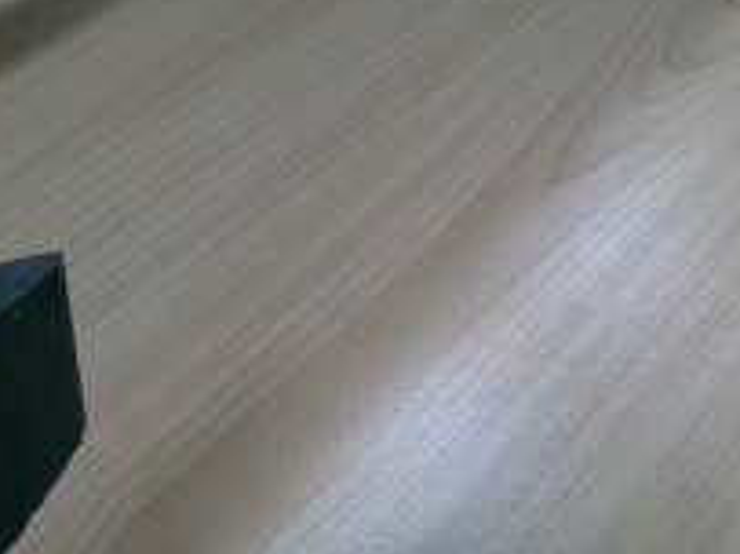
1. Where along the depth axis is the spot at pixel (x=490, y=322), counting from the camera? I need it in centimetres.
~14.7 cm
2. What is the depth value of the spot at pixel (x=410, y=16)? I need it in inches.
~8.6 in
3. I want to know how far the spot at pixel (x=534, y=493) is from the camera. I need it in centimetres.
~12.5 cm
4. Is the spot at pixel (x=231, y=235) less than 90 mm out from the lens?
no
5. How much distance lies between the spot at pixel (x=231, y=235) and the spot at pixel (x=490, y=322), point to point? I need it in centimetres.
~6.3 cm
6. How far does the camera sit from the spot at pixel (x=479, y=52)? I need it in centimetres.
~20.2 cm
